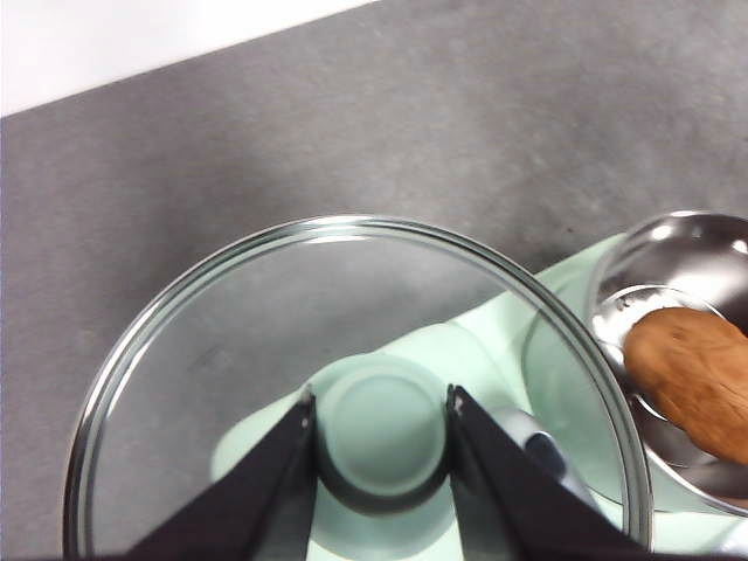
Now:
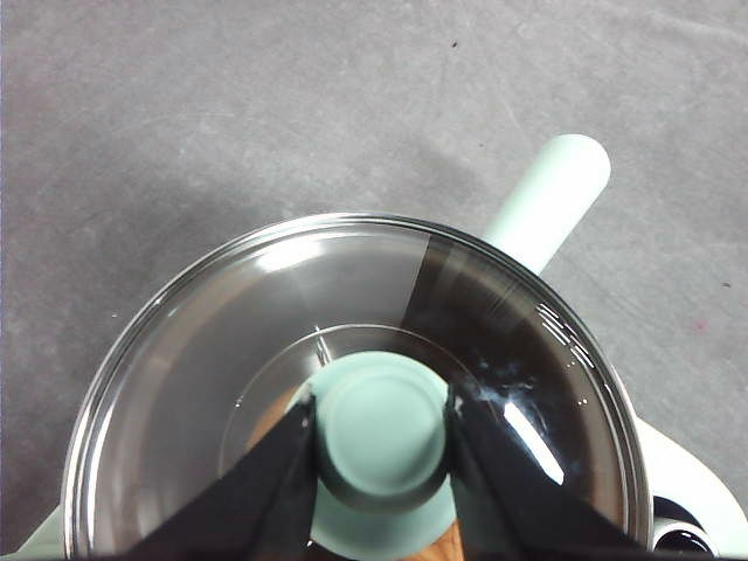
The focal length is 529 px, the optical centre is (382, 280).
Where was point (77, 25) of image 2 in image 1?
[485, 20]
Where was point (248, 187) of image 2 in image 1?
[572, 177]
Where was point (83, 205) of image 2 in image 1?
[463, 145]
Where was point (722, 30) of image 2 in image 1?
out of view
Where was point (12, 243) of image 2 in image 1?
[413, 151]
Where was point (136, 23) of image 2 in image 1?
[524, 35]
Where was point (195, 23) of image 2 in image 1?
[565, 51]
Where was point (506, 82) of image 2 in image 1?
out of view
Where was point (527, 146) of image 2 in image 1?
out of view
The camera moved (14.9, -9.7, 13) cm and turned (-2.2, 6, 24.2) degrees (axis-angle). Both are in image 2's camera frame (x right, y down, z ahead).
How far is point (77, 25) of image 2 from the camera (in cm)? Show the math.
Match in image 1: (485, 20)
Lens distortion: small
With the camera's turn undone = (485, 20) rotated by (2.2, -6, -24.2) degrees = (310, -12)
Parallax in x = 310 − 77 = 233 px
Pixels from centre = 310 − 382 = -72 px
Depth = (focal length × move right − pixels from centre × move ahead) ÷ parallax = (529 × 14.9 − (-72) × 13) ÷ 233 = (7882.1 − (-936)) ÷ 233 = 8818.1 ÷ 233 = 37.8 cm
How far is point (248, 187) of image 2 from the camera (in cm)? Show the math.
Match in image 1: (572, 177)
Lens distortion: small
With the camera's turn undone = (572, 177) rotated by (2.2, -6, -24.2) degrees = (453, 103)
Parallax in x = 453 − 248 = 205 px
Pixels from centre = 453 − 382 = 71 px
Depth = (focal length × move right − pixels from centre × move ahead) ÷ parallax = (529 × 14.9 − 71 × 13) ÷ 205 = (7882.1 − 923) ÷ 205 = 6959.1 ÷ 205 = 33.9 cm
